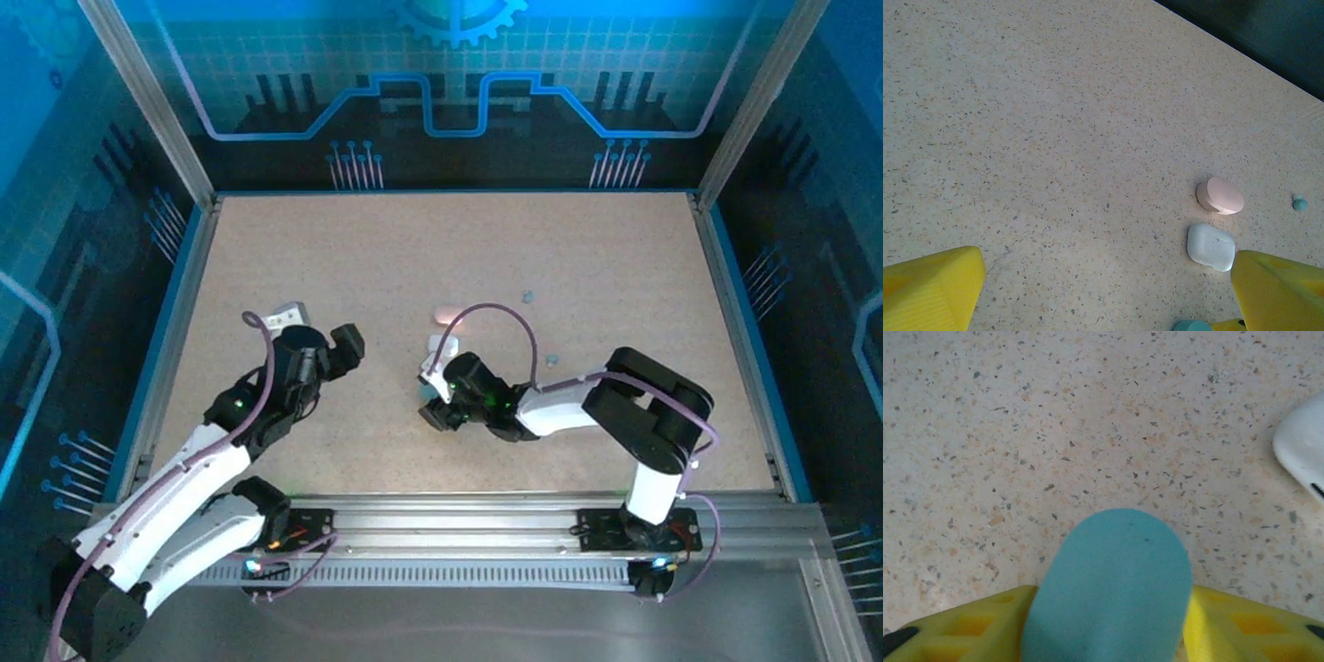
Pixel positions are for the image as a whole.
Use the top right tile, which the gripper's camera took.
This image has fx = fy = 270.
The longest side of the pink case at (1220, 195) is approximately 6.2 cm.
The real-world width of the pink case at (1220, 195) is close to 4.3 cm.
